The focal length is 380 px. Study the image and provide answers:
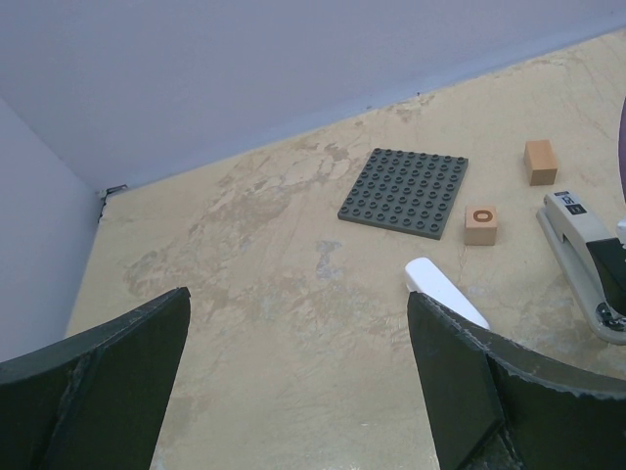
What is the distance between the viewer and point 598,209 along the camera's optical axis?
1.303ft

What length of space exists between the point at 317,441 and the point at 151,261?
0.336 m

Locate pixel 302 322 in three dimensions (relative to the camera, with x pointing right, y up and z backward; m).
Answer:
(-0.017, -0.089, -0.404)

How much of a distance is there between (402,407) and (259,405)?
0.437 ft

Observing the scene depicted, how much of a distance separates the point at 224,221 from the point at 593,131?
490mm

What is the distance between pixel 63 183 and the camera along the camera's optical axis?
2.036 feet

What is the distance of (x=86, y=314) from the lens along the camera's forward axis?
49.4 cm

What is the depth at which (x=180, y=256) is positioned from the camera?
518 mm

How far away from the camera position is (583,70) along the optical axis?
542mm

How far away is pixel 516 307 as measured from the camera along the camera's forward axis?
0.355 meters

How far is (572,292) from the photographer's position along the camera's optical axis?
350mm

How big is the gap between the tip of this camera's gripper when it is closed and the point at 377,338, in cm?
24.5

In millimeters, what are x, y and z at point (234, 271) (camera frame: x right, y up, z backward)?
(-105, -42, -474)

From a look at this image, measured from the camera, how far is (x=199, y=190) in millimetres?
601

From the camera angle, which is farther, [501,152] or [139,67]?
[139,67]

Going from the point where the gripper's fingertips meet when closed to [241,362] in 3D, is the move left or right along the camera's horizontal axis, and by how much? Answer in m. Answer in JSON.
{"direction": "left", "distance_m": 0.073}

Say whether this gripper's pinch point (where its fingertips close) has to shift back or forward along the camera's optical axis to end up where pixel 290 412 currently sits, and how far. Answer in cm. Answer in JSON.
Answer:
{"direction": "forward", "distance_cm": 20.1}

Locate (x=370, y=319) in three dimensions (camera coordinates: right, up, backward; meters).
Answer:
(0.052, -0.083, -0.387)

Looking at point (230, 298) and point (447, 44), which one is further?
point (447, 44)

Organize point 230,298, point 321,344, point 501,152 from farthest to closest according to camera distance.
point 501,152, point 230,298, point 321,344

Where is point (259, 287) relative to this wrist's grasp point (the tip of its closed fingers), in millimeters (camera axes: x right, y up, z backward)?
(-62, -33, -301)

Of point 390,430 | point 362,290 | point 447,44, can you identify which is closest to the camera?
point 390,430

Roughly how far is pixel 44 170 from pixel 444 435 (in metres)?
0.688

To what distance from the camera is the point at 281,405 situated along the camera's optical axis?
35.6 centimetres

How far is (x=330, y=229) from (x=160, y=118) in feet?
1.158

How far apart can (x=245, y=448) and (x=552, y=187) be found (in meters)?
0.423

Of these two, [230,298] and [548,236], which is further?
[230,298]
